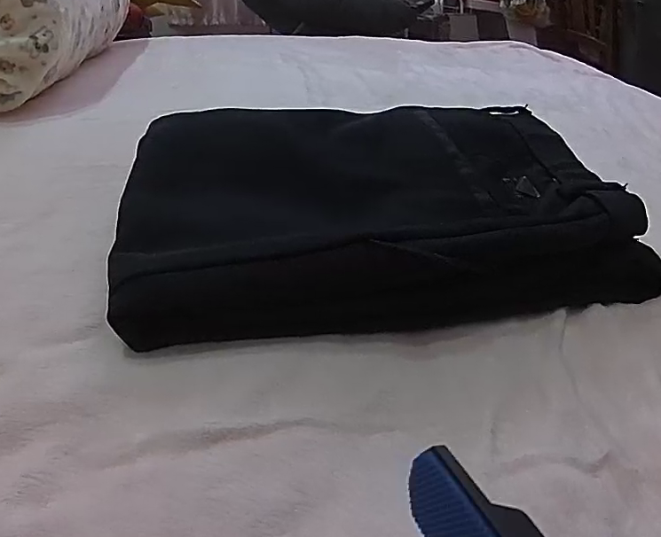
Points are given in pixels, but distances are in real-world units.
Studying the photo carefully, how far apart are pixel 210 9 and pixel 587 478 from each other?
2357mm

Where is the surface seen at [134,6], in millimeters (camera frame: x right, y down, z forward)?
(-612, -909, 1617)

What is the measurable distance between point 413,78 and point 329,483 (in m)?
0.752

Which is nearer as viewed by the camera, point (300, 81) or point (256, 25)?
point (300, 81)

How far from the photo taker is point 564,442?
0.645 ft

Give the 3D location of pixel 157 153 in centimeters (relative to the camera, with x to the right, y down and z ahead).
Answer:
(-10.7, -7.4, 32.9)

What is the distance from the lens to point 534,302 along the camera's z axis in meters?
0.276

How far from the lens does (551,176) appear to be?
1.135 ft

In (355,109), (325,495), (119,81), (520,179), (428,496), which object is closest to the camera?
(428,496)

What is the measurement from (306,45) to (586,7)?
1.318 metres

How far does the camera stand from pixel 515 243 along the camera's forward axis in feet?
0.868

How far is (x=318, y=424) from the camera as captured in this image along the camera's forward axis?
19.3cm

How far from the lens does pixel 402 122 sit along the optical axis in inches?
15.30

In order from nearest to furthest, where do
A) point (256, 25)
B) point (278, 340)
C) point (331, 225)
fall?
1. point (278, 340)
2. point (331, 225)
3. point (256, 25)

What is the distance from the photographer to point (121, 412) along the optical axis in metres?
0.186

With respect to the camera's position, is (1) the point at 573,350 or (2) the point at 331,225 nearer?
(1) the point at 573,350

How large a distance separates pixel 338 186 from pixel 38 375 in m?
0.199

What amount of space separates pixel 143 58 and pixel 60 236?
2.321 feet

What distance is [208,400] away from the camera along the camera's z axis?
0.198 m

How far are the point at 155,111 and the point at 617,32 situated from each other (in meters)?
1.743

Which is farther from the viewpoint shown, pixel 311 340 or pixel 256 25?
pixel 256 25

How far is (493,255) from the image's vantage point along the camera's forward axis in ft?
0.849

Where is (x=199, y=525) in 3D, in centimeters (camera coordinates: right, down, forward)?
(-3.6, 7.6, 14.4)
